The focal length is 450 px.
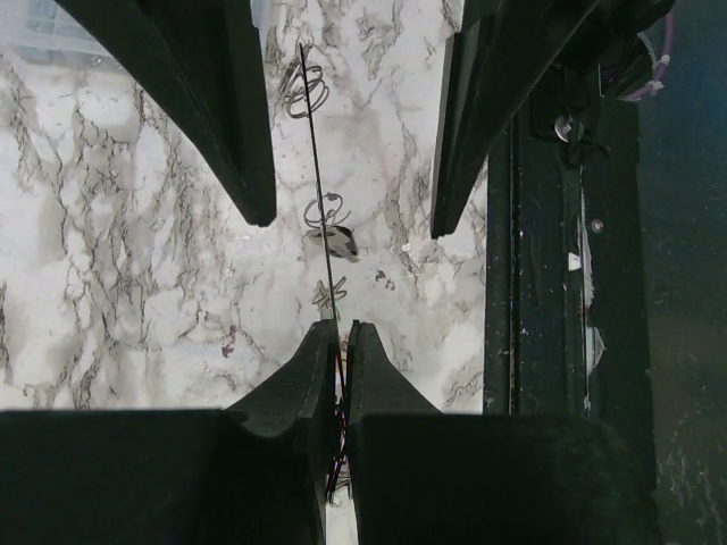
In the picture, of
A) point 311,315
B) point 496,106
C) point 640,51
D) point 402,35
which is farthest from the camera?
point 640,51

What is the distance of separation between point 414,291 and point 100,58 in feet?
1.08

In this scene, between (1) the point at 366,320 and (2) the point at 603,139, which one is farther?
(2) the point at 603,139

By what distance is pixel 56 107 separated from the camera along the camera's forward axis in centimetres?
35.9

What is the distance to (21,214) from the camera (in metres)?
0.34

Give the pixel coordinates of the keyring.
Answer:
(336, 241)

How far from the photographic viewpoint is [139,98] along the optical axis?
371mm

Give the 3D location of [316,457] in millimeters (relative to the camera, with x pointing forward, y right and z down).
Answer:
(73, -8, 29)

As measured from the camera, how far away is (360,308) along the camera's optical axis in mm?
366

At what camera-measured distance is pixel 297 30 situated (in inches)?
16.01

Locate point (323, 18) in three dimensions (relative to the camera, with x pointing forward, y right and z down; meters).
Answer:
(0.413, -0.041, -0.243)

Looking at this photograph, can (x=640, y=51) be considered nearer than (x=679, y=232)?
No

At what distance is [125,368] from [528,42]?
1.126 feet

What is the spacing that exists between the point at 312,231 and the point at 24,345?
230 mm

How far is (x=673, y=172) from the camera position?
438 mm

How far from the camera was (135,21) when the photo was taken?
3.33 inches

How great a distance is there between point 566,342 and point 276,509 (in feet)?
1.25

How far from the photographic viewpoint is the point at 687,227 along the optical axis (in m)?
0.43
